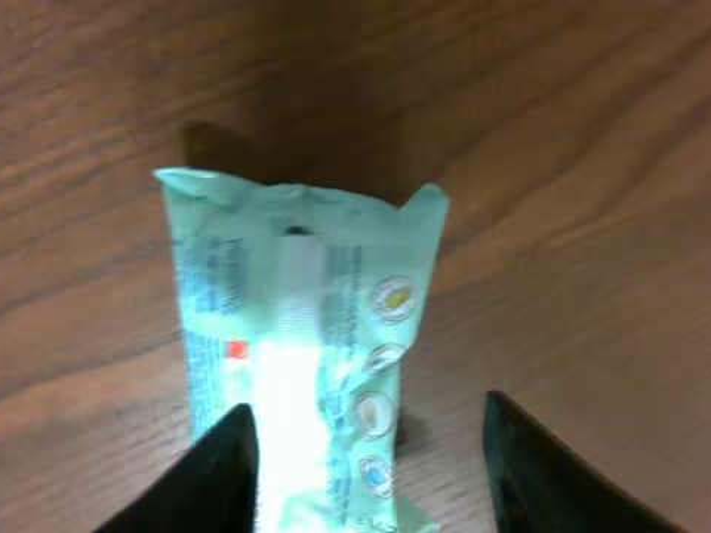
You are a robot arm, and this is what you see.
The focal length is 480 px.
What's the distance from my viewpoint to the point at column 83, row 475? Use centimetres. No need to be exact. 17 centimetres from the camera.
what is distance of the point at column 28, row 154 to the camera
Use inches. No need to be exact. It's about 6 inches away.
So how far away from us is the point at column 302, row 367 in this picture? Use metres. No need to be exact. 0.13 metres, roughly.
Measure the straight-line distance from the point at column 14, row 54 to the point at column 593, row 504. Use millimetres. My estimate is 182 millimetres.
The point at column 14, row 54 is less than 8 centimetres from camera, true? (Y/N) N.
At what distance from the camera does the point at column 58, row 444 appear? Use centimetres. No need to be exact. Roughly 17 centimetres from the viewpoint.
